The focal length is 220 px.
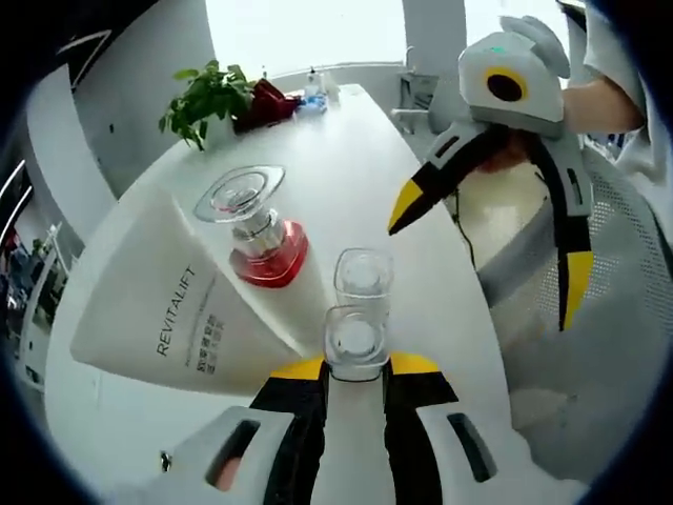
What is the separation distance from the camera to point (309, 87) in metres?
0.72

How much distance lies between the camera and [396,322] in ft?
0.68

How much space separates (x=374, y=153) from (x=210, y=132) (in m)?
0.59

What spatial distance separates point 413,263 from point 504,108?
19.2 cm

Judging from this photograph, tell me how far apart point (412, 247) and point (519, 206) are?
185.0cm

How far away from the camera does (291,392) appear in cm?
7.0

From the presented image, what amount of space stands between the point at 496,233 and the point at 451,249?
4.500 feet

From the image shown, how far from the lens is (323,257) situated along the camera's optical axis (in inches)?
10.65

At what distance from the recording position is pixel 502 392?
5.49 inches

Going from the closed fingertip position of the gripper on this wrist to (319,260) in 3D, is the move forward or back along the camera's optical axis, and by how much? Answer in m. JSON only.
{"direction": "forward", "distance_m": 0.144}

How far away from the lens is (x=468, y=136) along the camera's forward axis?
13.7 cm

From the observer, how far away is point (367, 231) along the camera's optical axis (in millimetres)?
291

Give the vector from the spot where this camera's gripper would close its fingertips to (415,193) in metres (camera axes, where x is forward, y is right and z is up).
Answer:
(0.044, 0.063, 0.098)

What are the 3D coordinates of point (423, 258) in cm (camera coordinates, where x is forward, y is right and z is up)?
(25.4, 9.8, -0.7)

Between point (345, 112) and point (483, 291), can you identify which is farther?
point (345, 112)

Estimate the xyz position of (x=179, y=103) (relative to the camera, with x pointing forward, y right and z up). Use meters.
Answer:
(0.470, -0.544, 0.499)

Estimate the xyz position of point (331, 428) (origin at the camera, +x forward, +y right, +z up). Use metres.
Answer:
(0.147, -0.008, -0.151)

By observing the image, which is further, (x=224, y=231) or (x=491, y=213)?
(x=491, y=213)

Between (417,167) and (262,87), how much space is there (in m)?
0.68

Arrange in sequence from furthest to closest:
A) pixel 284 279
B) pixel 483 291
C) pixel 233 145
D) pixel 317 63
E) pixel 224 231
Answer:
pixel 317 63, pixel 233 145, pixel 224 231, pixel 483 291, pixel 284 279

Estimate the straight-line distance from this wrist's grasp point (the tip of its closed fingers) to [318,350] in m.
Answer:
0.08

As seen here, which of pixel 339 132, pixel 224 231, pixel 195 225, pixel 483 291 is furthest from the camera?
pixel 339 132

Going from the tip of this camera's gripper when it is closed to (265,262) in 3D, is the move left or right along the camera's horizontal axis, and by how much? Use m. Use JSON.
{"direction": "left", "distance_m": 0.034}

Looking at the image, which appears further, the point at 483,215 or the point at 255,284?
the point at 483,215

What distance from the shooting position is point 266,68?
146.3 cm

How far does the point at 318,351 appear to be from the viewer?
19.2 cm

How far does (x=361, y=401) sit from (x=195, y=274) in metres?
0.17
